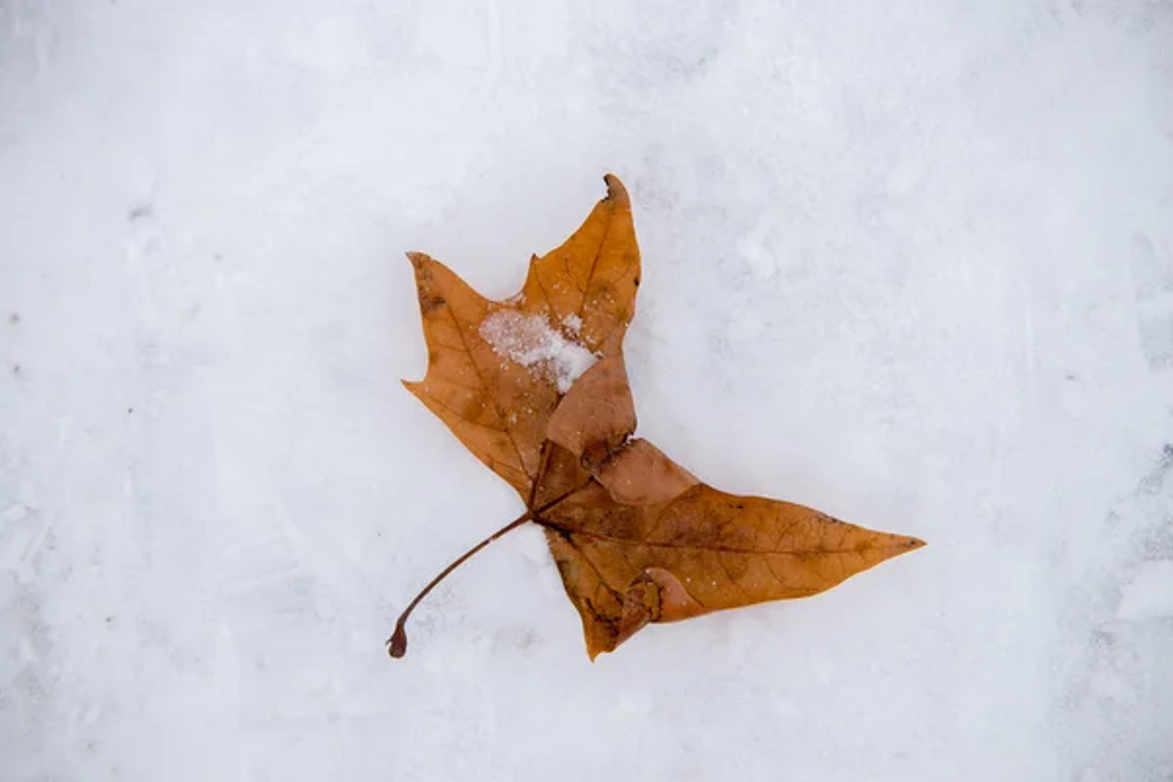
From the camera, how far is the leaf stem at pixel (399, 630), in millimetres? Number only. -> 379
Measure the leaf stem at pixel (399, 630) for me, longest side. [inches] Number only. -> 2.0
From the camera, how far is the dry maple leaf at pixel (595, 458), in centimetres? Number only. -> 37.1
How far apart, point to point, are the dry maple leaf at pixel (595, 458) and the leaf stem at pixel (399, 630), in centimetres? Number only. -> 6.6
